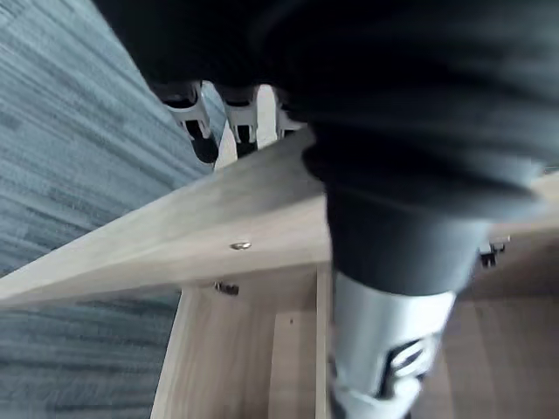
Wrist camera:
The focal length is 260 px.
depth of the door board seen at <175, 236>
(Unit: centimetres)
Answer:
11.7 cm
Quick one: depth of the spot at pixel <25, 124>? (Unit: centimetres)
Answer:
52.4 cm
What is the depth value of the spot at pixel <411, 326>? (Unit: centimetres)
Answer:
6.5 cm
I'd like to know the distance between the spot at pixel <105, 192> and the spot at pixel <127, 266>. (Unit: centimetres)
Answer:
58.3 cm
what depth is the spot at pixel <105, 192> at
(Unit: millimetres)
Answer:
620 mm
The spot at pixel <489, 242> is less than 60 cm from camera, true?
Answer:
yes
